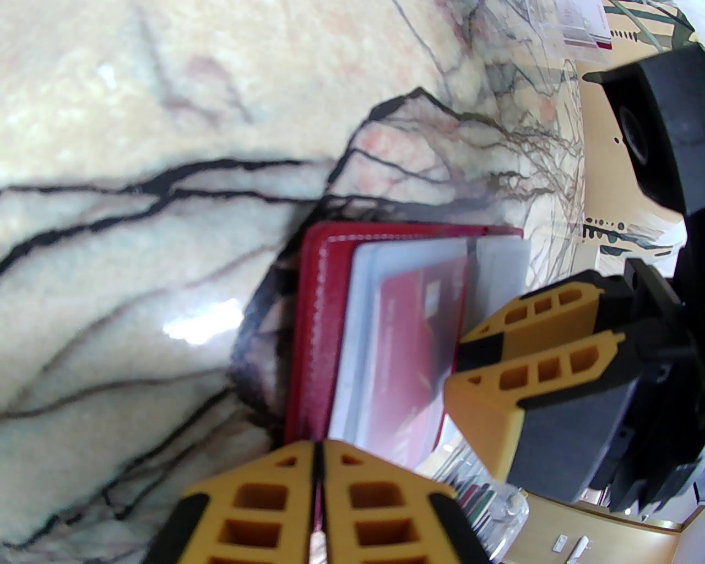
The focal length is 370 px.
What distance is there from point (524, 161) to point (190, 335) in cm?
20.4

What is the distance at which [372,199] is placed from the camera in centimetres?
9.5

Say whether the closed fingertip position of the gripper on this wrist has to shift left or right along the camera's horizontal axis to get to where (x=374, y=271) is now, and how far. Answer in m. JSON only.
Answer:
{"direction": "right", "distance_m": 0.018}

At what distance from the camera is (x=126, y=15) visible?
0.044 m

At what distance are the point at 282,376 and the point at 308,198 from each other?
0.042m

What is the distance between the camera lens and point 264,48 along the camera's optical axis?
0.211 ft

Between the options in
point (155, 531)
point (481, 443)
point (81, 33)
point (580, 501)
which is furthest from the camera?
point (580, 501)

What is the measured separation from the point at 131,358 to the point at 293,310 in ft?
0.125

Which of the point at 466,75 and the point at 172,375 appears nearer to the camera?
the point at 172,375

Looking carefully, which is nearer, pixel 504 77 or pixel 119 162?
pixel 119 162

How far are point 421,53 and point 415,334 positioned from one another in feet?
0.293

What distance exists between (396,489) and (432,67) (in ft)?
0.402

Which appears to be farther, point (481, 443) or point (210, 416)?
point (481, 443)

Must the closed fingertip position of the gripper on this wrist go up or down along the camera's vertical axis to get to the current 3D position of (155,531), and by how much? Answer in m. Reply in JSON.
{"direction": "down", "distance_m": 0.018}

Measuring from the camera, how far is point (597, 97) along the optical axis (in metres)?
0.399

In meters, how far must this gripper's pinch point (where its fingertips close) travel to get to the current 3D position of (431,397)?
0.055

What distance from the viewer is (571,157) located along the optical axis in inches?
12.64

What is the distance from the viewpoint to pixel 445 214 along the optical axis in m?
0.124

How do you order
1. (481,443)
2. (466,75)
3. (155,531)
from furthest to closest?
(466,75)
(481,443)
(155,531)

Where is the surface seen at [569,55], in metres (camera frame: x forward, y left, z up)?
(0.227, -0.231, 0.198)

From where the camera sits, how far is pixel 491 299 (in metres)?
0.146

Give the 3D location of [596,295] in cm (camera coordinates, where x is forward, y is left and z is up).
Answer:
(10.1, -9.9, -0.9)

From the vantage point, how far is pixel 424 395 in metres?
0.117

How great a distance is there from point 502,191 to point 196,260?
0.153 m

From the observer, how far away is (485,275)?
13.8cm

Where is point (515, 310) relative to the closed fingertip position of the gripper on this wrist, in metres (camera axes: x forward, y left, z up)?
(0.036, -0.082, 0.030)

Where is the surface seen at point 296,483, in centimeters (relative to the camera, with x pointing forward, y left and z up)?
(6.6, 0.5, -4.4)
